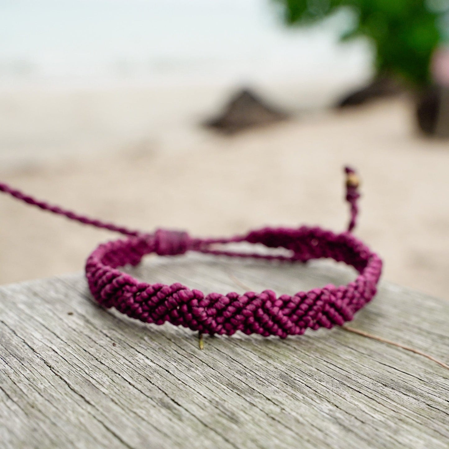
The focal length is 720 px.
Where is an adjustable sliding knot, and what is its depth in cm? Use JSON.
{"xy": [171, 242], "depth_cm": 19.2}
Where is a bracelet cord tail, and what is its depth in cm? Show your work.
Position in the image: (352, 195)
Edges: (350, 167), (351, 231)
Apparent span = √((351 - 350)² + (231 - 167)²) = 64 px
Physical span ≈ 1.7 cm
Distance = focal length × physical span / apparent span = 720 × 1.7 / 64 = 19.1 cm
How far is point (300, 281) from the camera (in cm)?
18.8
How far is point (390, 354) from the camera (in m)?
0.156
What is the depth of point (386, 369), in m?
0.151
